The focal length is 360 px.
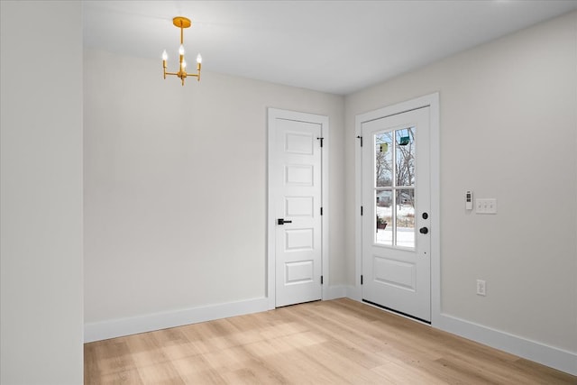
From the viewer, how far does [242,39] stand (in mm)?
2928

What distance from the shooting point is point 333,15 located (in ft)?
8.41

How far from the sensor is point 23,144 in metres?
1.03

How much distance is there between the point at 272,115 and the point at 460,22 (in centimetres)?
205

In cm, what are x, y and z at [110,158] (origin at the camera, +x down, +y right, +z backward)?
(-31, -160, -319)

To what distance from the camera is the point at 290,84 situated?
411 cm

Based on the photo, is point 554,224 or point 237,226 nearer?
point 554,224

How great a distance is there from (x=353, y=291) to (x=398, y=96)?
2365 millimetres

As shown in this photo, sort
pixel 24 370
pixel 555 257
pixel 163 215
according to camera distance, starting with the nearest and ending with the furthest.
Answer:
1. pixel 24 370
2. pixel 555 257
3. pixel 163 215

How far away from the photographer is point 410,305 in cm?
365

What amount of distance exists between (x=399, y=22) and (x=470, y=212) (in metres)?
1.69

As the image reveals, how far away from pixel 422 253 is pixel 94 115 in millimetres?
3332

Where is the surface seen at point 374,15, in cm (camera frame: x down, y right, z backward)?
(-127, 62, -256)

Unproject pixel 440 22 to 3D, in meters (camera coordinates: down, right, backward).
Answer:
(-1.26, 1.13, -2.65)

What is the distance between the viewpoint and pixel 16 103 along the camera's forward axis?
1.03 metres

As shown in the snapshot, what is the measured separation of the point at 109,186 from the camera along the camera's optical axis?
10.4 feet

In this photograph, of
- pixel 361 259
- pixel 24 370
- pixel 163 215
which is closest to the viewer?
pixel 24 370

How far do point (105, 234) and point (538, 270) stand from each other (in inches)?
139

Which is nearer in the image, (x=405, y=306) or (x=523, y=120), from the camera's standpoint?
(x=523, y=120)

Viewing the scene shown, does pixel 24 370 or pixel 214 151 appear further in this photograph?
pixel 214 151

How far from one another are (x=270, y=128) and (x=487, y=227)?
7.75ft

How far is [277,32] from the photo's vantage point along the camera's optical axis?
2826mm

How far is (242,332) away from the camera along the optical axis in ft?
10.7
